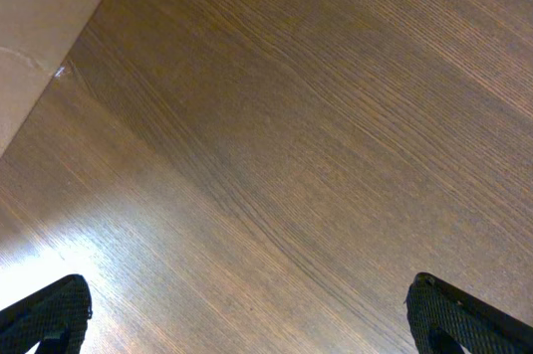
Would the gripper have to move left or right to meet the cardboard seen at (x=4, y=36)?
left

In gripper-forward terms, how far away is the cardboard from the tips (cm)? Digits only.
32.2

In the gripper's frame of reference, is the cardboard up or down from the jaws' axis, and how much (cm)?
up 5.5

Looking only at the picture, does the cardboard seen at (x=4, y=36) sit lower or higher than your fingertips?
higher

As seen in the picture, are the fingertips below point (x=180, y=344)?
no

